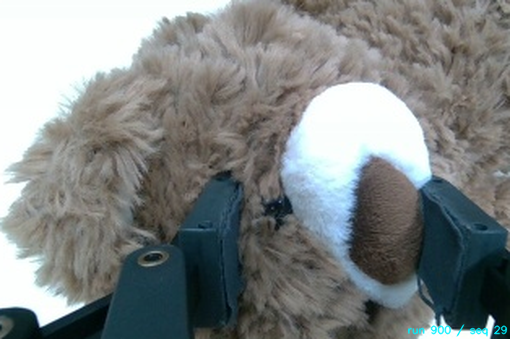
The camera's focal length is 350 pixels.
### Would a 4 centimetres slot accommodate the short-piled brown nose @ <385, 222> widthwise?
Yes.

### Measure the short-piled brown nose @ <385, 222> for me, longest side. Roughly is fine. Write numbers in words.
Three centimetres.

